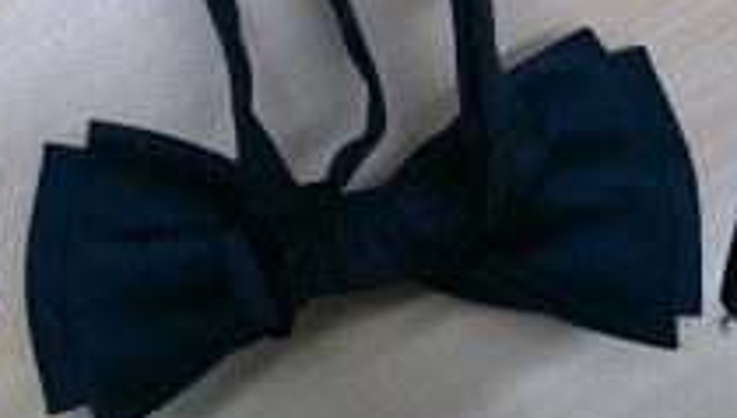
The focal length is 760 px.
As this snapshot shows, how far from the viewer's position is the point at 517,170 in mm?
117

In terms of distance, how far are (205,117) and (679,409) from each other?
0.10 m

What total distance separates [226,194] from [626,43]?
0.08 m

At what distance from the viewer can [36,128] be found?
140 millimetres

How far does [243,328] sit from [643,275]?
0.219 ft

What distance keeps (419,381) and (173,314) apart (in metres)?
0.04

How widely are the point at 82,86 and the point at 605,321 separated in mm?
103

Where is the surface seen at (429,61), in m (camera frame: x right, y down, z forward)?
(0.011, -0.028, 0.143)

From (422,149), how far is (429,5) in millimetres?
29

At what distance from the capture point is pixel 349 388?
0.460ft

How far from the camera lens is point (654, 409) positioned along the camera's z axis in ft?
0.46

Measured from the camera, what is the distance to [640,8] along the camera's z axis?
14.4 cm

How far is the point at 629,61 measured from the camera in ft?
0.45

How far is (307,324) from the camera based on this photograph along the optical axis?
5.53 inches

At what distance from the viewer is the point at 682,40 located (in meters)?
0.14

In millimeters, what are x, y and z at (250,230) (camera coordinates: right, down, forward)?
(-20, 3, 126)

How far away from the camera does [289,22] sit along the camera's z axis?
0.466ft

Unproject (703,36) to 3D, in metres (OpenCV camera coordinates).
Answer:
(0.061, -0.032, 0.144)
